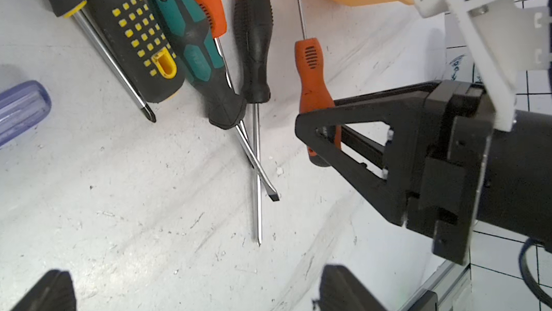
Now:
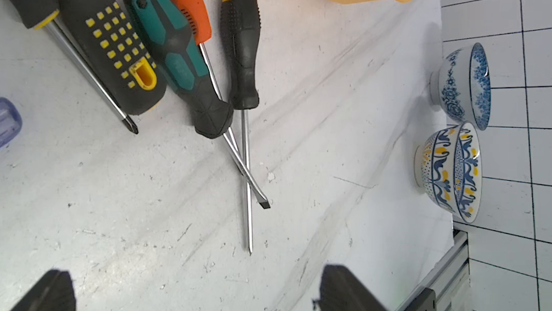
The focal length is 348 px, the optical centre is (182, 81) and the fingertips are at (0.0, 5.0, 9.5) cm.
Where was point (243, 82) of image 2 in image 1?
[255, 76]
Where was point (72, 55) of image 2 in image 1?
[97, 43]
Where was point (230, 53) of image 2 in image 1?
[242, 48]
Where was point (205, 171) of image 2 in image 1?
[218, 162]
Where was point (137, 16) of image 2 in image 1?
[158, 8]
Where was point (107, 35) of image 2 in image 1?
[132, 25]
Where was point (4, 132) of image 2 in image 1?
[36, 113]
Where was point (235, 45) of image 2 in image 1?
[248, 41]
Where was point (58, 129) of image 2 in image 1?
[82, 114]
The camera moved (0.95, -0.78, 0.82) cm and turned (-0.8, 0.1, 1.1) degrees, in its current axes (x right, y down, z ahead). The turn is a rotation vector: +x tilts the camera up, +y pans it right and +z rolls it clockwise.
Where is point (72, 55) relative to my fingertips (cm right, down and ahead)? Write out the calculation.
Same point in image 1: (97, 43)
Lens distortion: small
Corrected for the turn = (97, 43) rotated by (0.8, -0.1, -1.1) degrees = (95, 40)
Parallax in x = 95 - 72 = 23 px
Pixels from centre = 95 - 182 = -87 px
Depth = (focal length * move right - pixels from centre * move ahead) / parallax = (348 * 0.95 - (-87) * 0.82) / 23 = (330.6 - (-71.34)) / 23 = 401.94 / 23 = 17.5 cm
Right of the camera = (x - centre x) * depth / focal length = (72 - 182) * 17.5 / 348 = -5.5 cm
Down from the camera = (y - centre y) * depth / focal length = (55 - 81) * 17.5 / 348 = -1.3 cm
From the fingertips = (right, down, depth) - fingertips = (-5.5, -1.3, 17.5) - (0.0, 5.0, 9.5) = (-5.5, -6.3, 8.0) cm
Between the fingers? no
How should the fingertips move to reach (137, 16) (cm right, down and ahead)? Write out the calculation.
Same point in image 1: (158, 8)
Lens distortion: small
Corrected for the turn = (158, 8) rotated by (0.8, -0.1, -1.1) degrees = (156, 3)
Parallax in x = 156 - 137 = 19 px
Pixels from centre = 156 - 182 = -26 px
Depth = (focal length * move right - pixels from centre * move ahead) / parallax = (348 * 0.95 - (-26) * 0.82) / 19 = (330.6 - (-21.32)) / 19 = 351.92 / 19 = 18.5 cm
Right of the camera ~ -2.4 cm
Down from the camera ~ -3.2 cm
From the fingertips = (right, down, depth) - fingertips = (-2.4, -3.2, 18.5) - (0.0, 5.0, 9.5) = (-2.4, -8.2, 9.0) cm
Between the fingers? no
